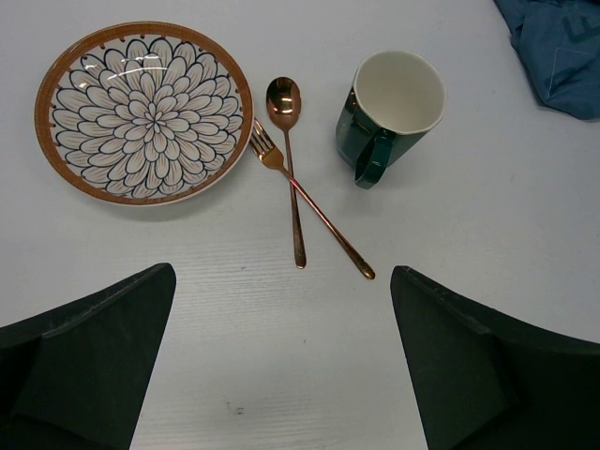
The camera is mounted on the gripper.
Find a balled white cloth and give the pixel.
No balled white cloth in view, so I can't say.

Find a plate and give the pixel.
x=143, y=111

